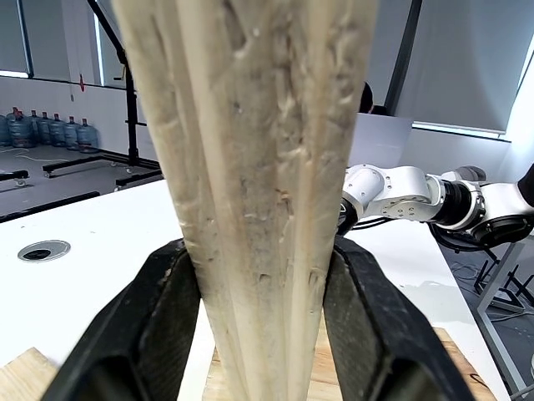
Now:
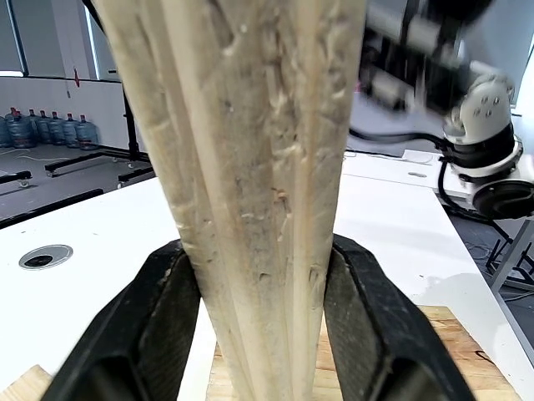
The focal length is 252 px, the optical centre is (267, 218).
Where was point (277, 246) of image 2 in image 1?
moved
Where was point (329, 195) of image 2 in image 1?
on the gripper
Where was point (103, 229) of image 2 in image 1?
[101, 228]
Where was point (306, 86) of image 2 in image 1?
moved
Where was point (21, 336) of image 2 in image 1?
[17, 322]
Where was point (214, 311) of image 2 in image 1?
on the gripper
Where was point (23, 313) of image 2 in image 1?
[21, 302]
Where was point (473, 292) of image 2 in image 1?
[448, 304]
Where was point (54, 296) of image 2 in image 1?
[51, 287]
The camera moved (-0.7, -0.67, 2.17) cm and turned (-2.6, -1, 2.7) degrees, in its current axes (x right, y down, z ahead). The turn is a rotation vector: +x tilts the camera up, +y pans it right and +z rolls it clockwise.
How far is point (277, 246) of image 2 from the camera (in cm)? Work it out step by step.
Match in image 1: it moved, so can't triangulate
Depth by eye ≈ 6.7 cm
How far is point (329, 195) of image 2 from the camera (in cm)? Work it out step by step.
Match in image 1: it moves with the camera, so can't triangulate
Depth by eye ≈ 6.1 cm
